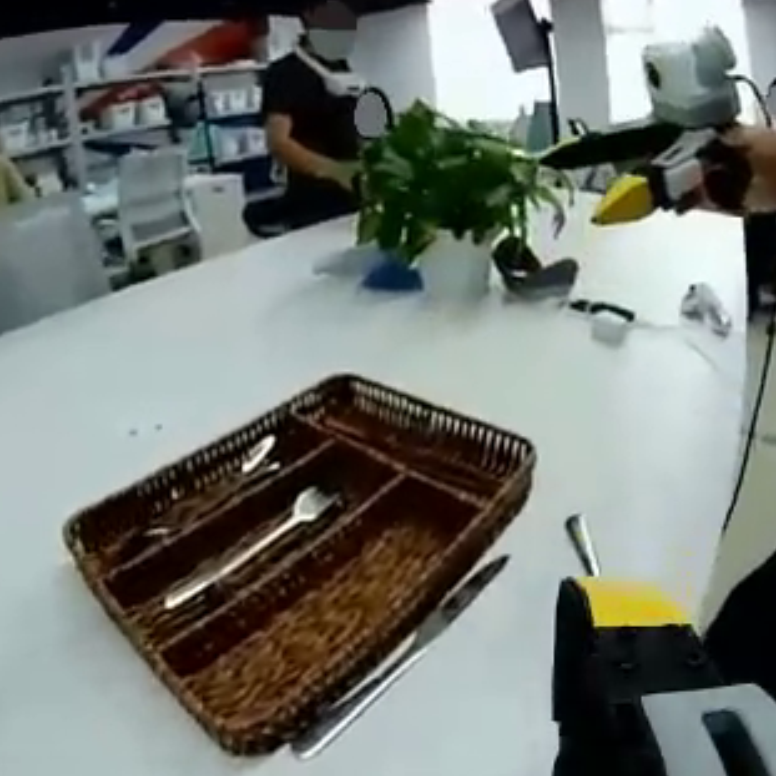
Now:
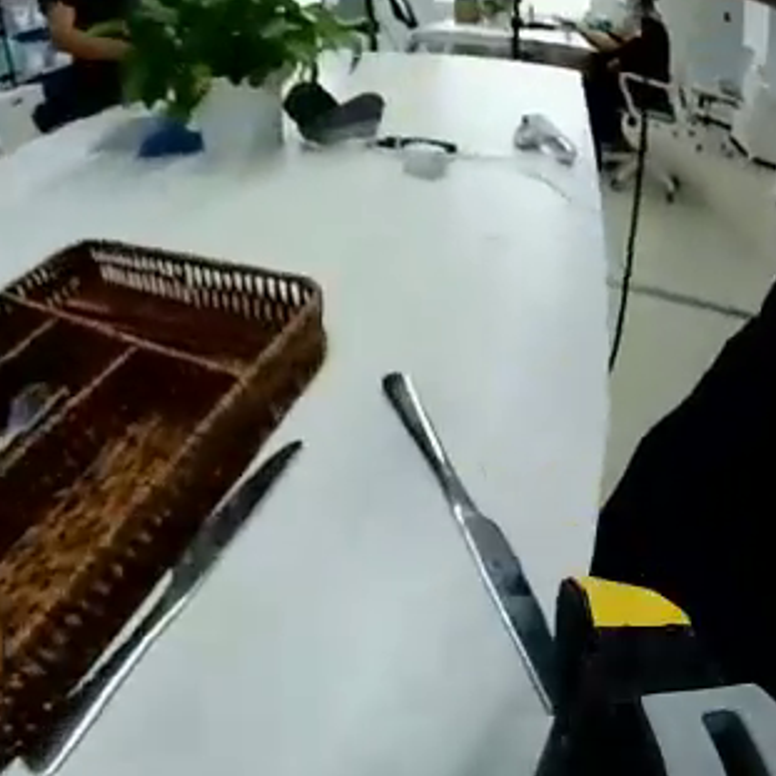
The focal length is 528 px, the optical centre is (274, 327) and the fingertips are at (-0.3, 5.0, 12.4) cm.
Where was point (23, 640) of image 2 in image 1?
[304, 667]
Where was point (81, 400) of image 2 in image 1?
[365, 508]
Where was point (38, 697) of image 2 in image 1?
[313, 706]
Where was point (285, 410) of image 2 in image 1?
[500, 533]
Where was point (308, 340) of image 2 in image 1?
[522, 484]
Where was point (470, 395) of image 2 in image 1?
[623, 537]
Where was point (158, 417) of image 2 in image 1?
[410, 526]
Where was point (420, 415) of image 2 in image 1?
[589, 549]
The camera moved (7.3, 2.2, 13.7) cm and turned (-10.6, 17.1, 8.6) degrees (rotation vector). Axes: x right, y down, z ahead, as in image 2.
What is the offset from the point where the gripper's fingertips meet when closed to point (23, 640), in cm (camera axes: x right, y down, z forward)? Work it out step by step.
Match in image 1: (304, 667)
Lens distortion: too large to triangulate
Estimated depth ~ 15.9 cm
Right of the camera ~ -9.6 cm
Down from the camera ~ 11.9 cm
From the fingertips = (right, down, depth) - fingertips = (-9.6, 11.9, 15.9) - (-0.3, 5.0, 12.4) = (-9.3, 6.9, 3.5) cm
Between the fingers? no
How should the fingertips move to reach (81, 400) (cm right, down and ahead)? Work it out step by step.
Match in image 1: (365, 508)
Lens distortion: too large to triangulate
Estimated depth ~ 28.1 cm
Right of the camera ~ -10.9 cm
Down from the camera ~ 4.1 cm
From the fingertips = (right, down, depth) - fingertips = (-10.9, 4.1, 28.1) - (-0.3, 5.0, 12.4) = (-10.6, -0.9, 15.7) cm
Between the fingers? no
